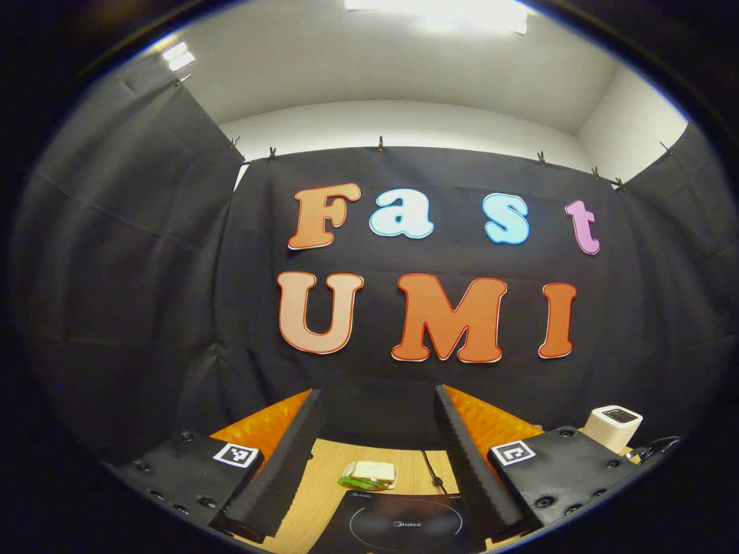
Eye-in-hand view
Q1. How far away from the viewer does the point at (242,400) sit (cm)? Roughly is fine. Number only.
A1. 71

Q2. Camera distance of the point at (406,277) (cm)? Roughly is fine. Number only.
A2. 74

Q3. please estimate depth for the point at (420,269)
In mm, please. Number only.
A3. 738

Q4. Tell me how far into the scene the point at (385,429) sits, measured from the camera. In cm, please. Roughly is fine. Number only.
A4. 63

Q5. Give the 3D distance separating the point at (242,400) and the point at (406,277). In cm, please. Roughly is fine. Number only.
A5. 77

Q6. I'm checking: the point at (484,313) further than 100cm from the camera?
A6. no

